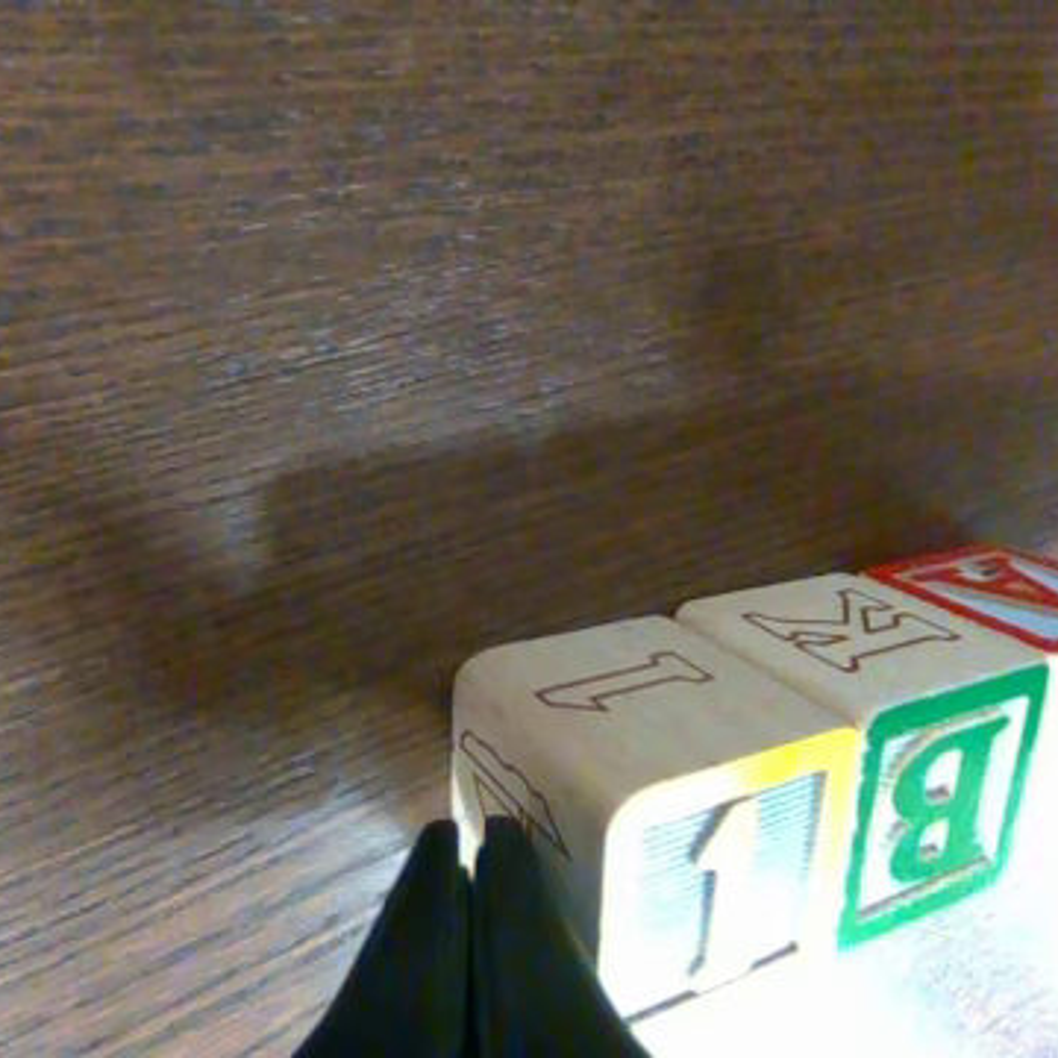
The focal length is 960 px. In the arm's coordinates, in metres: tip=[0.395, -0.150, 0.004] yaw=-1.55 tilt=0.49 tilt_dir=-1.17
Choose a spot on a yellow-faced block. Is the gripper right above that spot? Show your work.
Yellow-faced block: at (718, 853)
Where the gripper would land: (414, 792)
Error right in the image ≈ 0.018 m
Error up in the image ≈ 0.006 m, ignoring height (the point only appears below the landing spot because of the viewpoint)
Image right, in the arm's axes = (cos(yaw), sin(yaw)) = (cos(-1.55), sin(-1.55)) = (0.021, -1.000)
Image up, in the arm's axes = (-sin(yaw), cos(yaw)) = (1.000, 0.021)
Move = error right · image right + error up · image up = 0.018 · (0.021, -1.000) + 0.006 · (1.000, 0.021) = (0.006, -0.018) m
Target = tip + move = (0.395, -0.150) + (0.006, -0.018) = (0.401, -0.168) m
Length of the move = √(0.006² + (-0.018)²) = 0.019 m
Lined up (within 0.02 m)? 0.019 < 0.02, so yes
